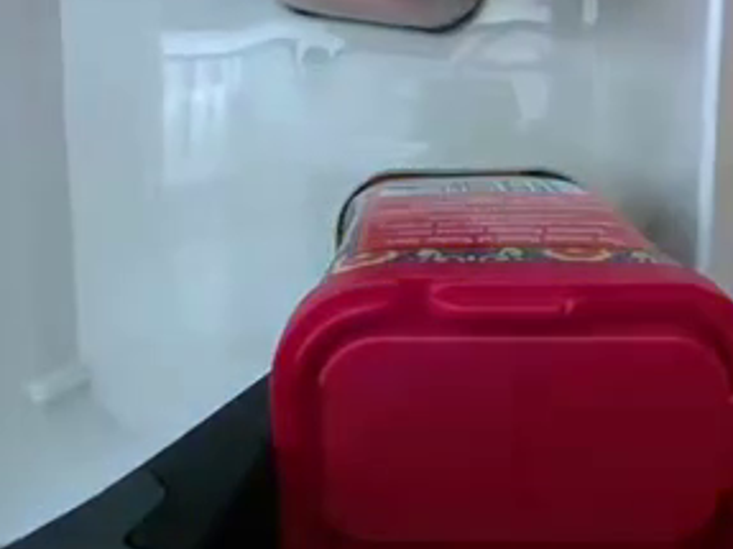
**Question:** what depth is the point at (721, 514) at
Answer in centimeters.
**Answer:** Around 7.6 cm.

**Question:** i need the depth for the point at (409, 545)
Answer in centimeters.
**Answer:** Around 7.8 cm.

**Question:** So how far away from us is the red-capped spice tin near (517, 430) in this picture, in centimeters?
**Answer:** Around 7.5 cm.

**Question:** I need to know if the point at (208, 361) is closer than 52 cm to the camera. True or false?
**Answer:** True.

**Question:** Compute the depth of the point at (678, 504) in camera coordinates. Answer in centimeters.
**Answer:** Around 7.6 cm.

